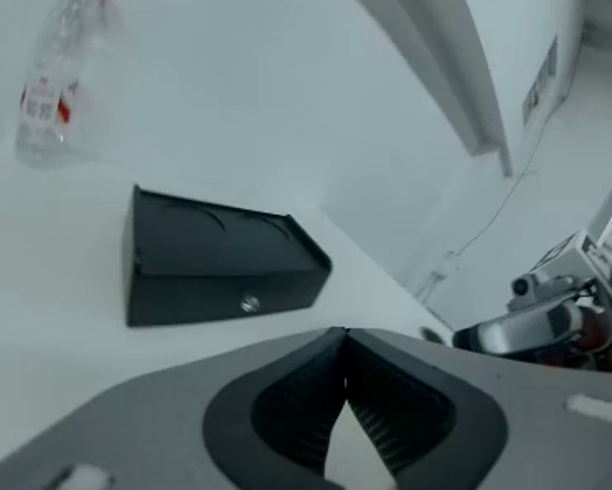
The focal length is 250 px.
What's the camera depth reading for point (218, 284)? I need it in cm.
=> 24.2 centimetres
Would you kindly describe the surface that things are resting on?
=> Things are resting on a plain, pale white surface.
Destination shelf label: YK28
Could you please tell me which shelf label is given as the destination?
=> The destination shelf label is YK28.
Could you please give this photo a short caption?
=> Gripper facing a dark box
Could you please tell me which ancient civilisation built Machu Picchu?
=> Machu Picchu was built by the Inca civilisation.
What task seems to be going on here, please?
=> Reaching towards a dark box
